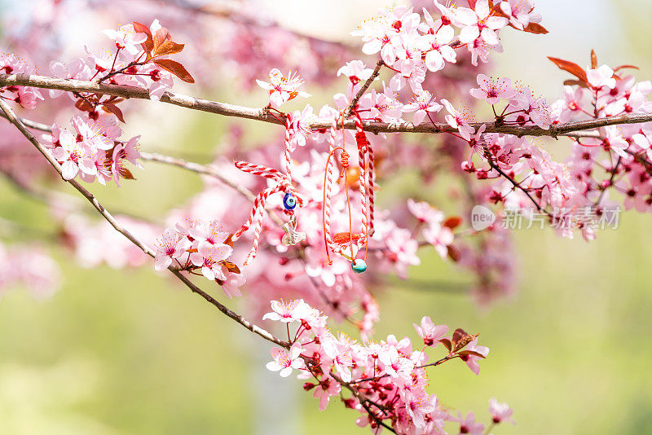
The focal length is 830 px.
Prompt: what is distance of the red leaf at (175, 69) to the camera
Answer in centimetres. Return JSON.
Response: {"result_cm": 45.9}

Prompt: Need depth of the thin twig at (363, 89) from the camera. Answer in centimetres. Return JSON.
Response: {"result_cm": 46.4}

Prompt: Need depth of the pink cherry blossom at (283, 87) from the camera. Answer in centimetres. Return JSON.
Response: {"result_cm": 47.4}

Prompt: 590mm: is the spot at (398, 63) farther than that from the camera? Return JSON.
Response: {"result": false}

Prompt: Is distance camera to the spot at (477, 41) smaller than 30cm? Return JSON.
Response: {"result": false}

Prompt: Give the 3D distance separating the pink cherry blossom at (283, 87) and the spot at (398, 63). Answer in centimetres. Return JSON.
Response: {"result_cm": 6.7}

